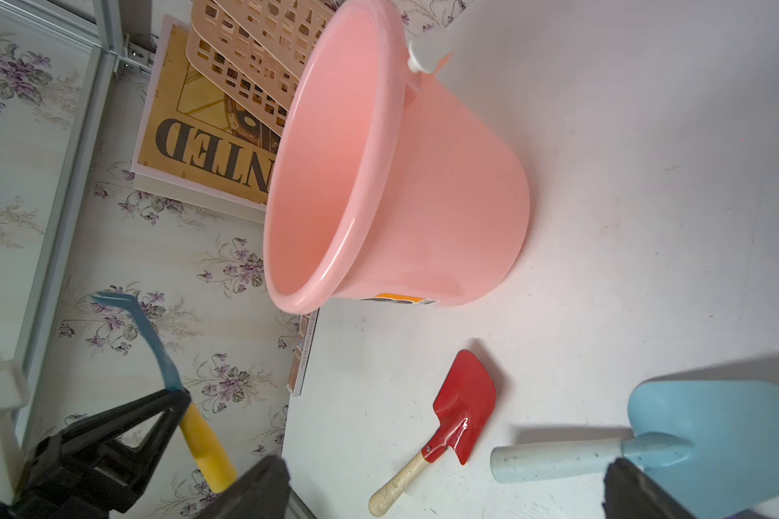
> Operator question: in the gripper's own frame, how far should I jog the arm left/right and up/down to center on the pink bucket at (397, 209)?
left: 27 mm, up: 38 mm
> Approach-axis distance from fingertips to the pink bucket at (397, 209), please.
roughly 139 mm
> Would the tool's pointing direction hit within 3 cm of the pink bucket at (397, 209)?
no
